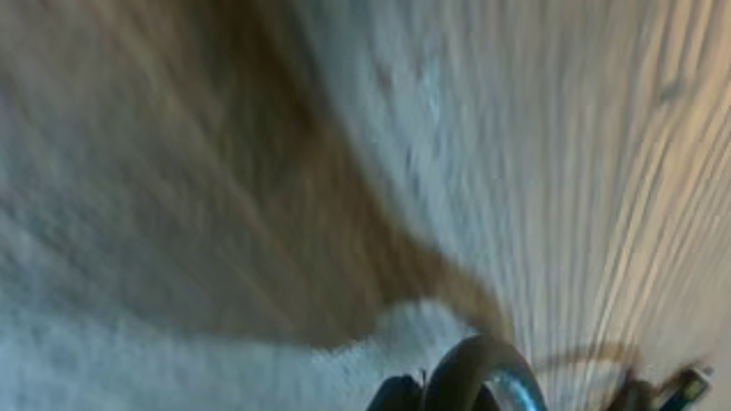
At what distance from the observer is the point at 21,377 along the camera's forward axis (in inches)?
2.92

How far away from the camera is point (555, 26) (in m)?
0.065

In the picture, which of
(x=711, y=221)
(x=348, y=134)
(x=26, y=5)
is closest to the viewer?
(x=26, y=5)

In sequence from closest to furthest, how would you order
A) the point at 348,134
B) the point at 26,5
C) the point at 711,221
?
1. the point at 26,5
2. the point at 348,134
3. the point at 711,221

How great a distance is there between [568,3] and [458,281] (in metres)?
0.045

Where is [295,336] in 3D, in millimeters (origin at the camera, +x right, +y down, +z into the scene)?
(-8, 15, 91)

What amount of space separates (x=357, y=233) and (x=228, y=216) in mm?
16

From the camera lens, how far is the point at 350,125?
0.065m

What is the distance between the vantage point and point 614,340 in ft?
0.515

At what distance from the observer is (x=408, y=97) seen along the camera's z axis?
6.4 cm

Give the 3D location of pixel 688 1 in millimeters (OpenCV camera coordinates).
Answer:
(33, -21, 71)

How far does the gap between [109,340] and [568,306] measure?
78 millimetres

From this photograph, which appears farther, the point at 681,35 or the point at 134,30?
the point at 681,35

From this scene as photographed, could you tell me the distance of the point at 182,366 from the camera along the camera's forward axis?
86 mm

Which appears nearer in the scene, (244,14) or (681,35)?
(244,14)

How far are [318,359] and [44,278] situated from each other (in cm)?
4.2

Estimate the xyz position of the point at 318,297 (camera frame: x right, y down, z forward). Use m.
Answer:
(-0.005, 0.010, 0.086)

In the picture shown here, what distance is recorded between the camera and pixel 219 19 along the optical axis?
0.166 feet

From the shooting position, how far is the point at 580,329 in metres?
0.140

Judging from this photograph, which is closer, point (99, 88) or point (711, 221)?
point (99, 88)

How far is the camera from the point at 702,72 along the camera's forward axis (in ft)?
0.274

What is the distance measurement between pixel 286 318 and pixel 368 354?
0.021 metres

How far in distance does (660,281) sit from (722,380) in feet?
0.528
